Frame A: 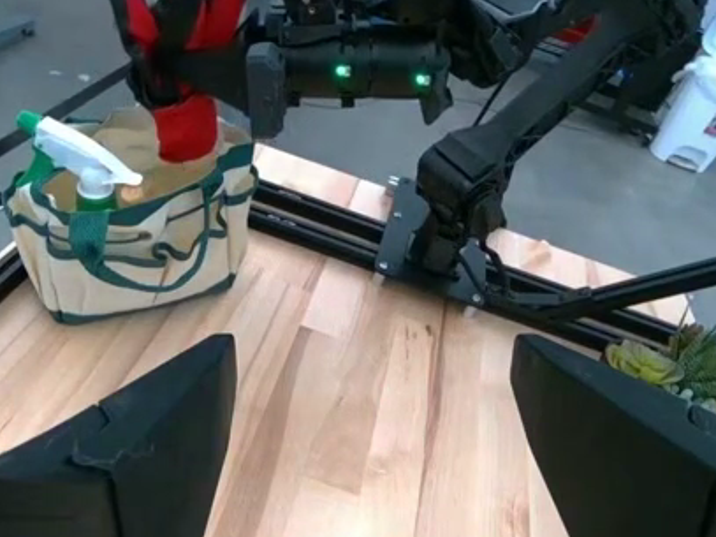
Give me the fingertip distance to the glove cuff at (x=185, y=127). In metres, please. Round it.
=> 0.39
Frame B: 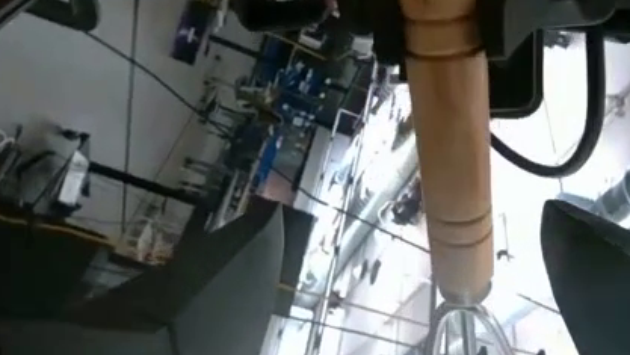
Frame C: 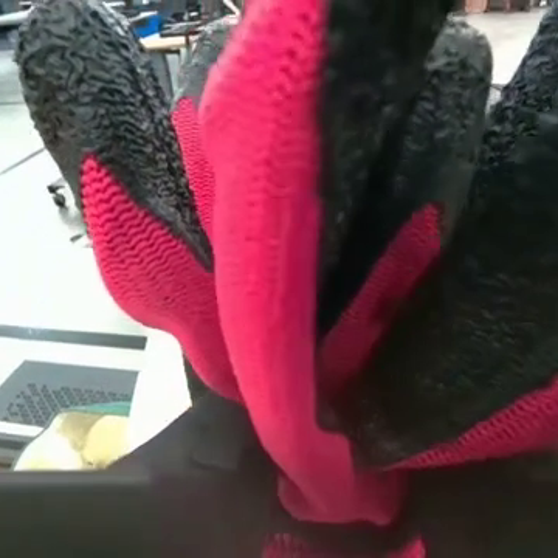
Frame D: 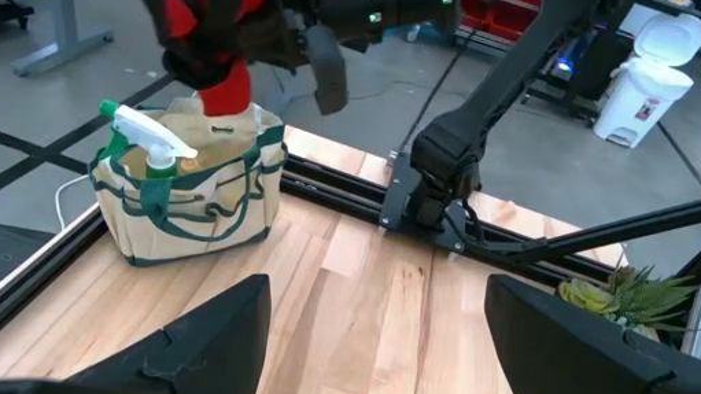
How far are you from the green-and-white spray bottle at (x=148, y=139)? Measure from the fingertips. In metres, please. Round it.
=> 0.38
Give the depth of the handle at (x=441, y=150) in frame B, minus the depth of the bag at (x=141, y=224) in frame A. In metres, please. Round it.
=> -0.32
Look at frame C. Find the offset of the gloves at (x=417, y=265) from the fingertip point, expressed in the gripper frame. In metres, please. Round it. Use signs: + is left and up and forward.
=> (-0.01, +0.04, -0.03)
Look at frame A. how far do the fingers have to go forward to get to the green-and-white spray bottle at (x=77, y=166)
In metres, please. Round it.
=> 0.33
